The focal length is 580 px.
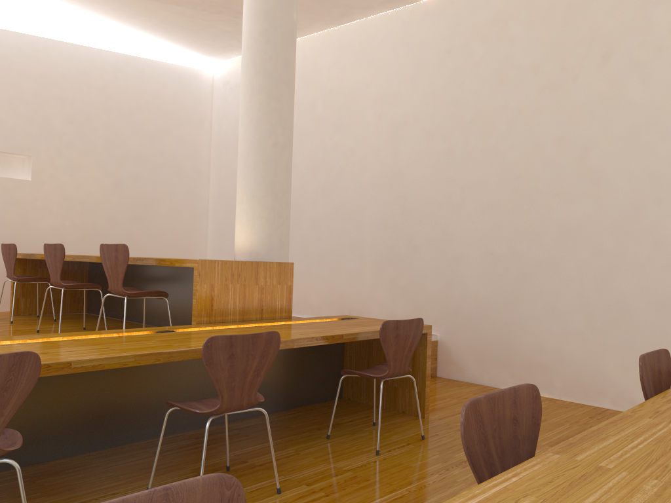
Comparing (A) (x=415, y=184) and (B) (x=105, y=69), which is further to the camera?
(B) (x=105, y=69)

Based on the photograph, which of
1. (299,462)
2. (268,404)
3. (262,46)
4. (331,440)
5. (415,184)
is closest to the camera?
(299,462)

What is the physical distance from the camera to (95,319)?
18.2 feet

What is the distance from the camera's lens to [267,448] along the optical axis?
307 centimetres

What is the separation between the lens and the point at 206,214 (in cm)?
775

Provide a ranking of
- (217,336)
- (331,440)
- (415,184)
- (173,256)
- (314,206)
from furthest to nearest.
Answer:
(173,256) → (314,206) → (415,184) → (331,440) → (217,336)

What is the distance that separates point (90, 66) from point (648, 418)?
672 centimetres

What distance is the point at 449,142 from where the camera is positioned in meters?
5.22

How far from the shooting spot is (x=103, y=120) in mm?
6718

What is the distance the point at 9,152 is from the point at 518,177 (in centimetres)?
505

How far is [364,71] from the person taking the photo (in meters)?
5.96

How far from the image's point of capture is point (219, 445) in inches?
122

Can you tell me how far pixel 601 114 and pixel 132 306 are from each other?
169 inches

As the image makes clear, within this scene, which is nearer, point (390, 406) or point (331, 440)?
point (331, 440)

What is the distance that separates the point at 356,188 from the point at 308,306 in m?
1.41

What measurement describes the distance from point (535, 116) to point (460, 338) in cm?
196

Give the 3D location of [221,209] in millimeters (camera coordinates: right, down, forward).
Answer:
(-1492, -551, 7581)

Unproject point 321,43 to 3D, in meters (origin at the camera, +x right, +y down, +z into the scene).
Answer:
(-0.16, -2.29, 6.41)

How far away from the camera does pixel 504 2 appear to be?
16.1 ft

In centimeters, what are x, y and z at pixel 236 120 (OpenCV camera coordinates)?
(-126, -168, 742)

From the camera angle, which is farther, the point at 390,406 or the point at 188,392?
the point at 390,406

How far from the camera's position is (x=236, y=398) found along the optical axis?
7.69 feet

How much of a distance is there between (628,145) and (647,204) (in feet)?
1.49
